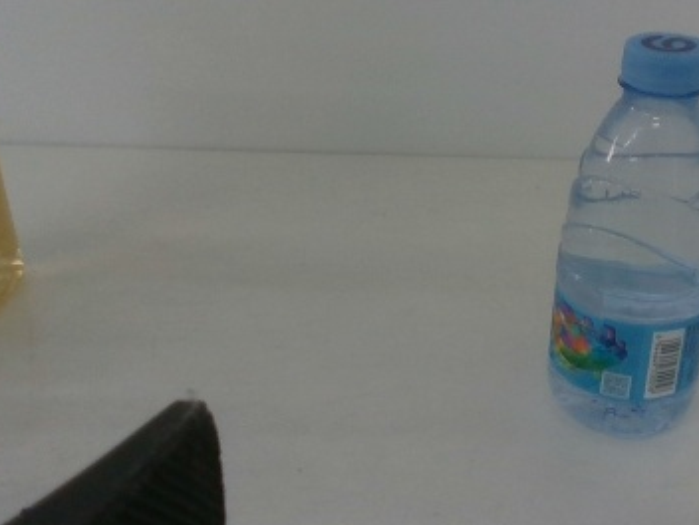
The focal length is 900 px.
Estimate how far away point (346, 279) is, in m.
0.491
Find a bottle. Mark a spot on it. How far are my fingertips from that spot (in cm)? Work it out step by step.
Where the fingertips would meet: at (491, 475), depth: about 11.9 cm
Bottle: at (640, 241), depth: about 33.8 cm
Forward = object depth - fingertip depth = 33.8 - 11.9 = 21.9 cm
Right of the fingertips: about 7.0 cm
Down from the fingertips: about -2.9 cm
Distance = sqrt(forward^2 + right^2 + down^2) = sqrt(21.9^2 + 7.0^2 + (-2.9)^2) = 23.2 cm
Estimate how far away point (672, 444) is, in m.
0.377
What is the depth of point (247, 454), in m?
0.364
